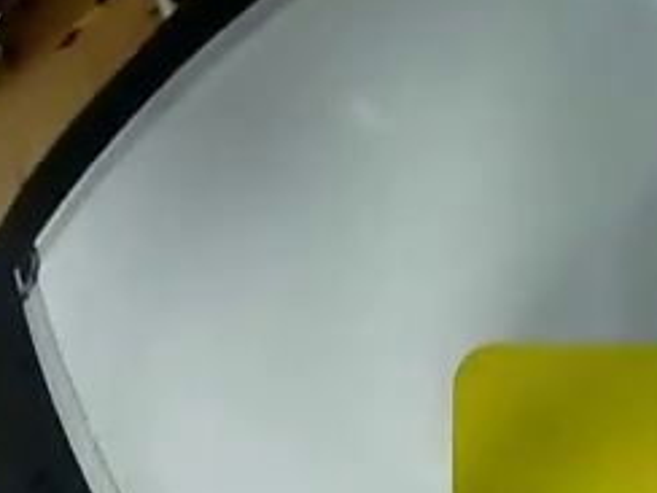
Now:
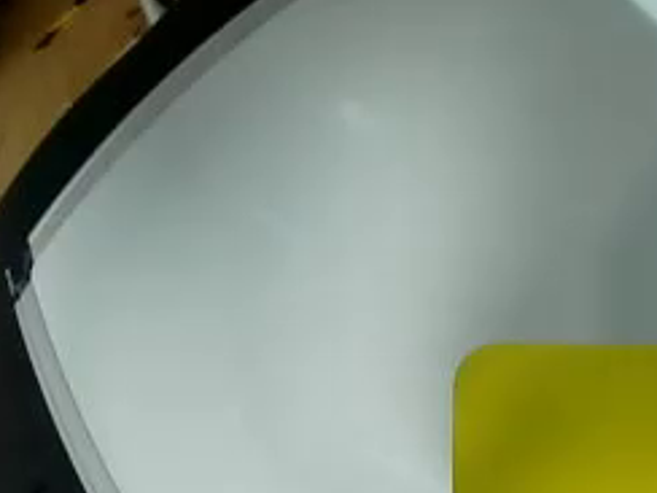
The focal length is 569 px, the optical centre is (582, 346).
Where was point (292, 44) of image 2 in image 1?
[291, 43]
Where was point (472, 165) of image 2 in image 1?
[452, 158]
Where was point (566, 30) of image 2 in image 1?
[548, 28]
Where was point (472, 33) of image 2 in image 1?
[458, 32]
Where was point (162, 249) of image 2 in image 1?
[169, 234]
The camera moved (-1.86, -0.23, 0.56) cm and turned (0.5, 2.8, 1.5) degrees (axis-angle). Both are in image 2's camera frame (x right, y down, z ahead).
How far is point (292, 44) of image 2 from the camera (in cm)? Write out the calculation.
Same point in image 1: (291, 43)
Lens distortion: too large to triangulate
Estimated depth: about 17.4 cm
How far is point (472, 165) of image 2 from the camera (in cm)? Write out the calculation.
Same point in image 1: (452, 158)
Lens distortion: too large to triangulate
Estimated depth: about 17.1 cm
